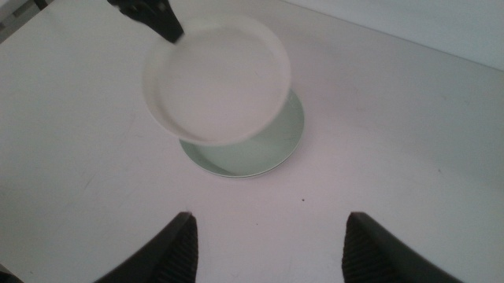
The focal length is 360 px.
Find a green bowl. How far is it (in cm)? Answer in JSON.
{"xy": [271, 149], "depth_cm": 50.4}
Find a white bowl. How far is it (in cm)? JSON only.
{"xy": [220, 86], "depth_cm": 44.9}
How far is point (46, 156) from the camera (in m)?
0.536
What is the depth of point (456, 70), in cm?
55.6
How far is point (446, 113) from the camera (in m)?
0.519
